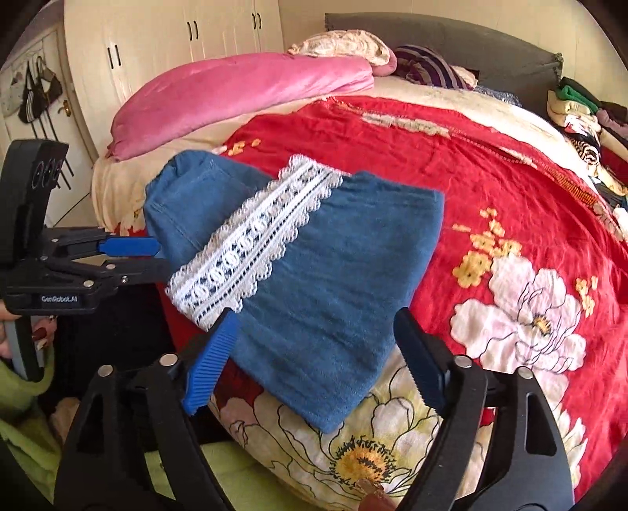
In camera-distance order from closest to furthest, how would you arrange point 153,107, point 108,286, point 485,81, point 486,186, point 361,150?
point 108,286, point 486,186, point 361,150, point 153,107, point 485,81

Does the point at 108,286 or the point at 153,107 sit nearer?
the point at 108,286

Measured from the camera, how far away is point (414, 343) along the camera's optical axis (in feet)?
0.28

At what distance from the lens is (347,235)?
0.20 m

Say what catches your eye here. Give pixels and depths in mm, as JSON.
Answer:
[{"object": "pink quilt", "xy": [243, 90], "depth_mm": 616}, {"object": "pants", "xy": [314, 275], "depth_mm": 189}]

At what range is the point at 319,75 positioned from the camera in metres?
0.70

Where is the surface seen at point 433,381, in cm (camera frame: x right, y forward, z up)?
(4.0, 6.5, -4.3)

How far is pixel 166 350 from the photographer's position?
0.19 meters

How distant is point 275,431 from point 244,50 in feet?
9.61

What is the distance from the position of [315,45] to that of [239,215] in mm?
1229

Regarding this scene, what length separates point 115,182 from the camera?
1.422ft

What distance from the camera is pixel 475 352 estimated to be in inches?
5.38

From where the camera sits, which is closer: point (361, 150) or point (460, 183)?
point (460, 183)

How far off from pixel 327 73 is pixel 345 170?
0.68 m

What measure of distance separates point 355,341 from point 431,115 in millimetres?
616

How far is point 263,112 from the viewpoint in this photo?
2.131ft

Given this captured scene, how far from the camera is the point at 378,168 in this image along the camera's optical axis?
1.015 ft

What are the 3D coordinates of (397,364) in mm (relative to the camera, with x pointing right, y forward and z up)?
(57, 144, -77)
